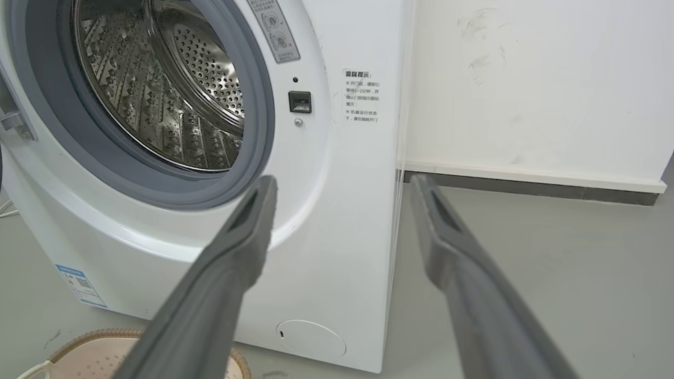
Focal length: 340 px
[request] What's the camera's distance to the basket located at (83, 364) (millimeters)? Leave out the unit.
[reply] 502
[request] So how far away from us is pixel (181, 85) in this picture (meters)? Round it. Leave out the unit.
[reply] 0.79
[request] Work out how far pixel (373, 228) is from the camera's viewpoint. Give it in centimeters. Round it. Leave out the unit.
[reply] 38
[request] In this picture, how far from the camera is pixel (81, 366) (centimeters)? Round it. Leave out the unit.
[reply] 50
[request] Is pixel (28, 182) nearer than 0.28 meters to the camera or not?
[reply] no
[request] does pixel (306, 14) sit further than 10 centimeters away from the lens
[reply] yes
